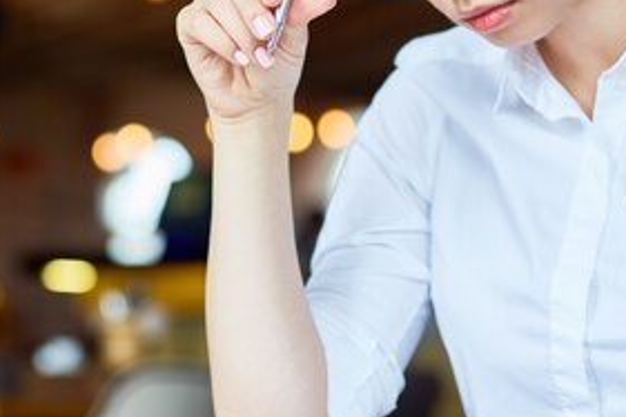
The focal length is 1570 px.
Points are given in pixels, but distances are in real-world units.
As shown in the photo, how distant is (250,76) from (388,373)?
32 cm

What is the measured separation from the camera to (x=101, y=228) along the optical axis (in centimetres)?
1176

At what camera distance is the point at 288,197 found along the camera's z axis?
49.4 inches

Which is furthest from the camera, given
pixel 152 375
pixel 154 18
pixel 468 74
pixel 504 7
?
pixel 154 18

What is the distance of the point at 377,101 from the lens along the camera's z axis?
1.50 m

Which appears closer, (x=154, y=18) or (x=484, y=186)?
(x=484, y=186)

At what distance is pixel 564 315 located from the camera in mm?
1283

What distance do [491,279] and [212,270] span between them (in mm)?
263

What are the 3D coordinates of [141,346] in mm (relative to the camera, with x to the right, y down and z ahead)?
(-605, 488, 5627)

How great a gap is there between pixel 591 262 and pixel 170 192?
6.91 m

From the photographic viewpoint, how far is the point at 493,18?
1200 mm

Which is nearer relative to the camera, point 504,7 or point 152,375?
point 504,7

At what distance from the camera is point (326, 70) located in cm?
986

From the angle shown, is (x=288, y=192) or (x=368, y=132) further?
(x=368, y=132)

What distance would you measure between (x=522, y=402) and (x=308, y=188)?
9.76m

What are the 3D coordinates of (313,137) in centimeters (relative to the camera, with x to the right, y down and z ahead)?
(0, -50, 1095)

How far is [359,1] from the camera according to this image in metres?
8.27

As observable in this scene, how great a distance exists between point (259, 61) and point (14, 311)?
10.1 m

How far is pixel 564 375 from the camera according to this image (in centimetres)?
129

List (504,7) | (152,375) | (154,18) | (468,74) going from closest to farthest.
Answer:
(504,7)
(468,74)
(152,375)
(154,18)

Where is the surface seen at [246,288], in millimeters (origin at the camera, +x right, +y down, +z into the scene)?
(-51, 62, 1223)

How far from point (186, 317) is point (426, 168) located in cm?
467

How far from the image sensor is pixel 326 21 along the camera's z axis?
28.4 ft
